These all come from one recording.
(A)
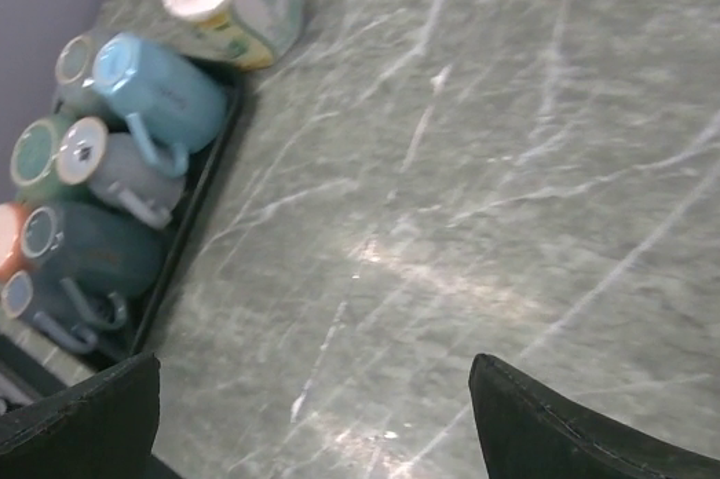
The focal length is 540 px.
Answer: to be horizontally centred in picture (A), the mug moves right.
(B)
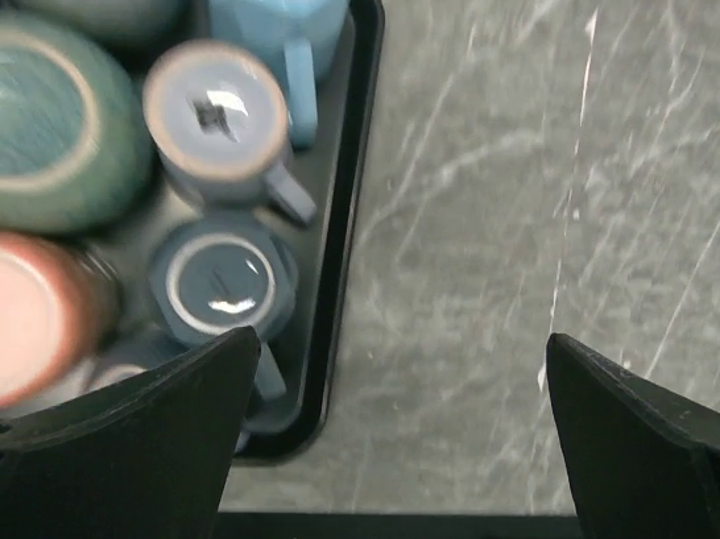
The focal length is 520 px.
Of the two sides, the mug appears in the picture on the left.
